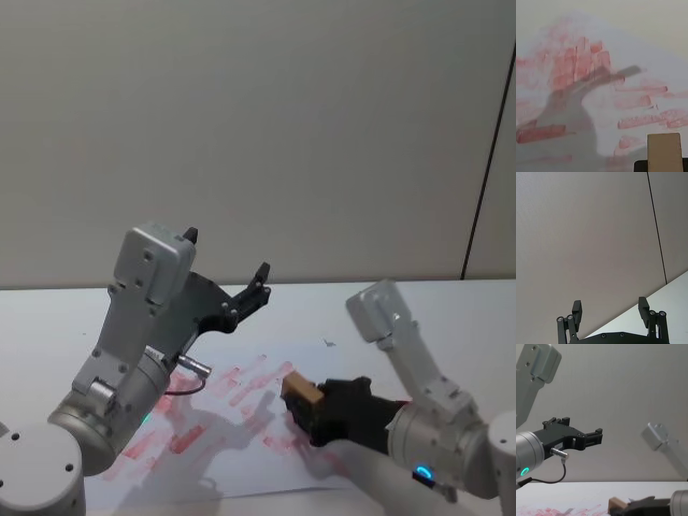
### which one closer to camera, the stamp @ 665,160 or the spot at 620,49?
The stamp @ 665,160.

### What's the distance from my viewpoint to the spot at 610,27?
33.7 cm.

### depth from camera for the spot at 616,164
23.1 cm.

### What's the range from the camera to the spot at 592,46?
32.3 cm.

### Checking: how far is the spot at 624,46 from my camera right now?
31.4 cm.

